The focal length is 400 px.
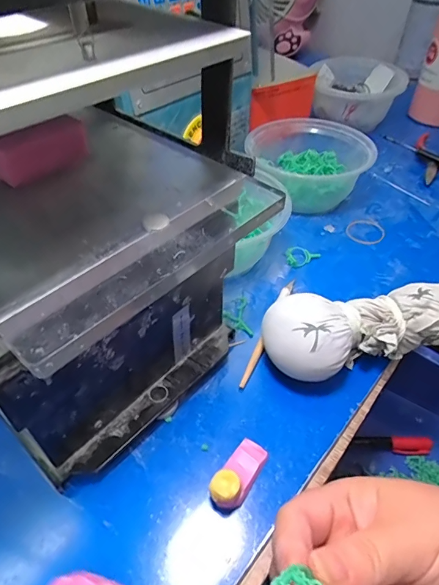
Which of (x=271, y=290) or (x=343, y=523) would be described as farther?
(x=271, y=290)

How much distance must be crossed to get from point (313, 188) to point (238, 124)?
4.95 inches

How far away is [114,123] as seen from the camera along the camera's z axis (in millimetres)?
248

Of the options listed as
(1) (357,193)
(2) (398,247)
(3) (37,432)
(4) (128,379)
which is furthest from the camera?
(1) (357,193)

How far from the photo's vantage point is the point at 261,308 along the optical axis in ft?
1.143

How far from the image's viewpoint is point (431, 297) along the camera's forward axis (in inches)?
11.29

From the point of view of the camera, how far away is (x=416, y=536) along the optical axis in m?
0.167

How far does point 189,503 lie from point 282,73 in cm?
57.8

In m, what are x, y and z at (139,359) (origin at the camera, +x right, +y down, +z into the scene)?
(-0.050, 0.042, 0.249)

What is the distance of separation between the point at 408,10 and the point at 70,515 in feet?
2.815

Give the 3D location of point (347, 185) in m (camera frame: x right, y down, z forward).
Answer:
(0.132, -0.110, 0.416)

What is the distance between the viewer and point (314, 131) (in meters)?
0.472

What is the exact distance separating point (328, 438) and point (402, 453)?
0.592ft

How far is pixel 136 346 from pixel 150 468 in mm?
81

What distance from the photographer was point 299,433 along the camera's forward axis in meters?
0.269

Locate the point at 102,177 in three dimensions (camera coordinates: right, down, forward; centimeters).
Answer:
(-6.0, -5.9, 20.7)

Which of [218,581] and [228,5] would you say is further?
[218,581]

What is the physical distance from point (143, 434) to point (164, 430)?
14mm

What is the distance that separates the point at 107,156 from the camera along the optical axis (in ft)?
0.731

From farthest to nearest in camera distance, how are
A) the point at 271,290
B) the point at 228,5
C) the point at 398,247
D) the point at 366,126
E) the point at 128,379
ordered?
the point at 366,126 > the point at 398,247 > the point at 271,290 > the point at 128,379 > the point at 228,5

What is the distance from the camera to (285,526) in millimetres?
170

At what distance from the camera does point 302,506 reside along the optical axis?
18.4 centimetres

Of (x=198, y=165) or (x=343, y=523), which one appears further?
(x=198, y=165)
